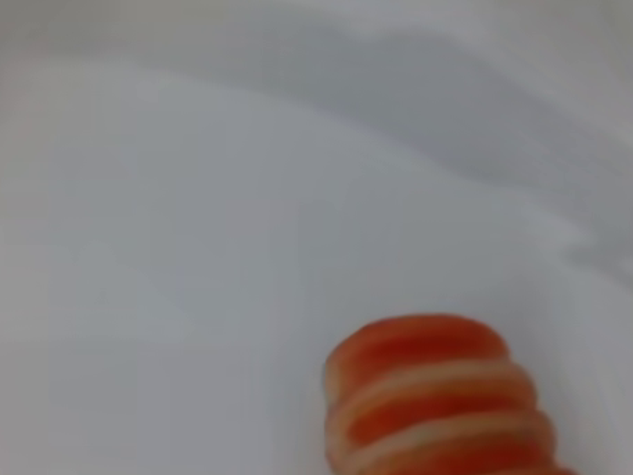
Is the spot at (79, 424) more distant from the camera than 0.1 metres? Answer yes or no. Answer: yes
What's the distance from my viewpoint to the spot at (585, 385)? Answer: Estimated at 26.2 centimetres.
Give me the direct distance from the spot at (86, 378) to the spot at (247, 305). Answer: They're about 5.3 centimetres apart.
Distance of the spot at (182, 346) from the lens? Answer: 24.1 centimetres from the camera.
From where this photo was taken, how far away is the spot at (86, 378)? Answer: The depth is 22.8 centimetres.
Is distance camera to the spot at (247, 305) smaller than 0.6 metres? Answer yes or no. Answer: yes
